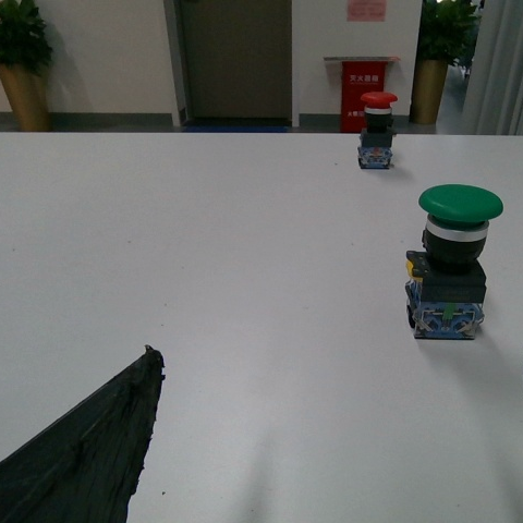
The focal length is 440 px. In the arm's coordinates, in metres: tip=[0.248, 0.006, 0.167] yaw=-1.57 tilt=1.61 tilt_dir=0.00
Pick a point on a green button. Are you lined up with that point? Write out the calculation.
Green button: at (459, 206)
Going straight down, the gripper lands: below the image
Error right in the image ≈ 0.065 m
Error up in the image ≈ 0.111 m
Image right, in the arm's axes = (cos(yaw), sin(yaw)) = (cos(-1.57), sin(-1.57)) = (0.001, -1.000)
Image up, in the arm's axes = (-sin(yaw), cos(yaw)) = (1.000, 0.001)
Move = error right × image right + error up × image up = 0.065 × (0.001, -1.000) + 0.111 × (1.000, 0.001) = (0.111, -0.065) m
Target = tip + move = (0.248, 0.006) + (0.111, -0.065) = (0.359, -0.059) m
Length of the move = √(0.111² + (-0.065)²) = 0.129 m
Lined up (within 0.02 m)? 0.129 ≥ 0.02, so no
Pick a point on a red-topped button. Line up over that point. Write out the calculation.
Red-topped button: at (377, 98)
Going straight down, the gripper lands: below the image
Error right in the image ≈ 0.072 m
Error up in the image ≈ 0.405 m
Image right, in the arm's axes = (cos(yaw), sin(yaw)) = (cos(-1.57), sin(-1.57)) = (0.001, -1.000)
Image up, in the arm's axes = (-sin(yaw), cos(yaw)) = (1.000, 0.001)
Move = error right × image right + error up × image up = 0.072 × (0.001, -1.000) + 0.405 × (1.000, 0.001) = (0.405, -0.072) m
Target = tip + move = (0.248, 0.006) + (0.405, -0.072) = (0.653, -0.066) m
Length of the move = √(0.405² + (-0.072)²) = 0.411 m
Lined up already (within 0.02 m)? 0.411 ≥ 0.02, so no
